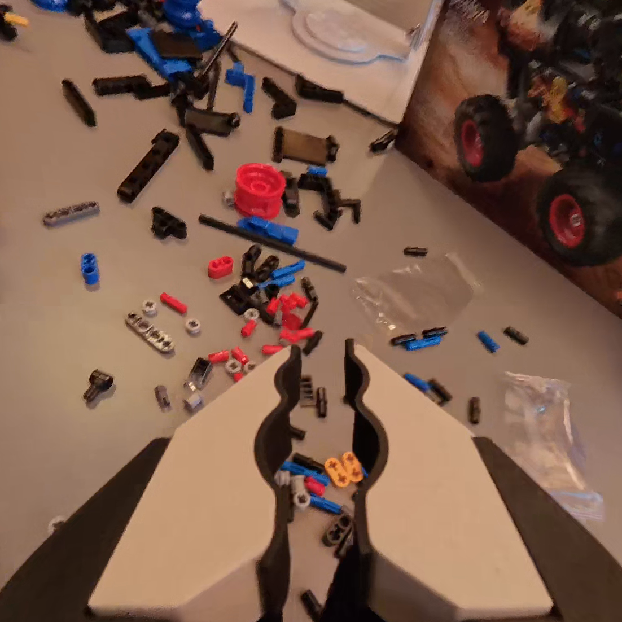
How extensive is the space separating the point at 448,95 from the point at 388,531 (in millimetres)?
345

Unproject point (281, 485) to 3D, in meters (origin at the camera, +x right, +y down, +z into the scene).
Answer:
(-0.014, 0.080, 0.197)

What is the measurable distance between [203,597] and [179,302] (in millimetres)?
204

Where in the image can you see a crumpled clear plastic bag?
(544, 432)

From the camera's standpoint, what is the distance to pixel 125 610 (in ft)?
0.186

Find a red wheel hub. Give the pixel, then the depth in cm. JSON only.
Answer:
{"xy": [259, 190], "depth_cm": 30.8}

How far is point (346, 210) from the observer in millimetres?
339

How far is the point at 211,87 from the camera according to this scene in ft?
1.254

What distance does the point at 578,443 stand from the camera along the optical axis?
25.4 cm

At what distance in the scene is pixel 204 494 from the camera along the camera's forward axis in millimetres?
76

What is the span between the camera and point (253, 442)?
0.089 metres

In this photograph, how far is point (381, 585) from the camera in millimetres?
65

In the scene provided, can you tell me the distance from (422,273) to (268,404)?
0.230 metres

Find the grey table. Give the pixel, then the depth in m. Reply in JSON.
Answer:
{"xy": [16, 379], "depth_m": 0.208}

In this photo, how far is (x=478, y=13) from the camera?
312mm

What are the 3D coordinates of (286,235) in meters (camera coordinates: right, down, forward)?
(-0.015, -0.044, 0.298)
